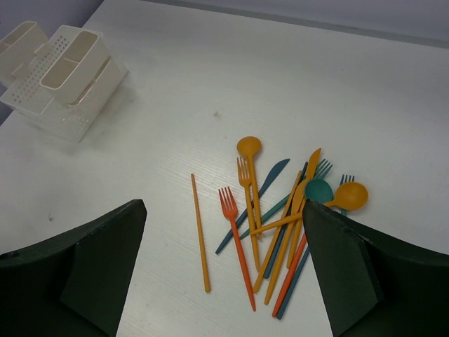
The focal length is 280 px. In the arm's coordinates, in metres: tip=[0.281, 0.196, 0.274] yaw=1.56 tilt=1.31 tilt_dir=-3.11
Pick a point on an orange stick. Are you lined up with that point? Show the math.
Orange stick: pixel (200, 232)
Going straight down, the gripper lands at: (262, 264)
Error right in the picture ≈ -0.092 m
Error up in the picture ≈ 0.050 m
Picture right, in the arm's axes = (cos(yaw), sin(yaw)) = (cos(1.56), sin(1.56)) = (0.011, 1.000)
Picture up, in the arm's axes = (-sin(yaw), cos(yaw)) = (-1.000, 0.011)
Move = error right × picture right + error up × picture up = -0.092 × (0.011, 1.000) + 0.050 × (-1.000, 0.011) = (-0.051, -0.091) m
New position = tip + move = (0.281, 0.196) + (-0.051, -0.091) = (0.230, 0.105) m
Distance to move = √((-0.051)² + (-0.091)²) = 0.104 m
Lined up (within 0.02 m)? 0.104 ≥ 0.02, so no
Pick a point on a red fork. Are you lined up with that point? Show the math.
Red fork: pixel (238, 253)
Going straight down, the gripper lands at: (262, 264)
Error right in the picture ≈ -0.032 m
Error up in the picture ≈ 0.016 m
Picture right, in the arm's axes = (cos(yaw), sin(yaw)) = (cos(1.56), sin(1.56)) = (0.011, 1.000)
Picture up, in the arm's axes = (-sin(yaw), cos(yaw)) = (-1.000, 0.011)
Move = error right × picture right + error up × picture up = -0.032 × (0.011, 1.000) + 0.016 × (-1.000, 0.011) = (-0.016, -0.032) m
New position = tip + move = (0.281, 0.196) + (-0.016, -0.032) = (0.265, 0.164) m
Distance to move = √((-0.016)² + (-0.032)²) = 0.036 m
Lined up (within 0.02 m)? 0.036 ≥ 0.02, so no
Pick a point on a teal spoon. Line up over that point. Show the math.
Teal spoon: pixel (319, 189)
Going straight down, the gripper lands at: (262, 264)
Error right in the picture ≈ 0.091 m
Error up in the picture ≈ 0.101 m
Picture right, in the arm's axes = (cos(yaw), sin(yaw)) = (cos(1.56), sin(1.56)) = (0.011, 1.000)
Picture up, in the arm's axes = (-sin(yaw), cos(yaw)) = (-1.000, 0.011)
Move = error right × picture right + error up × picture up = 0.091 × (0.011, 1.000) + 0.101 × (-1.000, 0.011) = (-0.100, 0.092) m
New position = tip + move = (0.281, 0.196) + (-0.100, 0.092) = (0.181, 0.288) m
Distance to move = √((-0.100)² + 0.092²) = 0.136 m
Lined up already (within 0.02 m)? 0.136 ≥ 0.02, so no
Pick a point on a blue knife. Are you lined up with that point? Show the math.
Blue knife: pixel (266, 184)
Going straight down, the gripper lands at: (262, 264)
Error right in the picture ≈ 0.014 m
Error up in the picture ≈ 0.119 m
Picture right, in the arm's axes = (cos(yaw), sin(yaw)) = (cos(1.56), sin(1.56)) = (0.011, 1.000)
Picture up, in the arm's axes = (-sin(yaw), cos(yaw)) = (-1.000, 0.011)
Move = error right × picture right + error up × picture up = 0.014 × (0.011, 1.000) + 0.119 × (-1.000, 0.011) = (-0.119, 0.015) m
New position = tip + move = (0.281, 0.196) + (-0.119, 0.015) = (0.162, 0.211) m
Distance to move = √((-0.119)² + 0.015²) = 0.120 m
Lined up (within 0.02 m)? 0.120 ≥ 0.02, so no
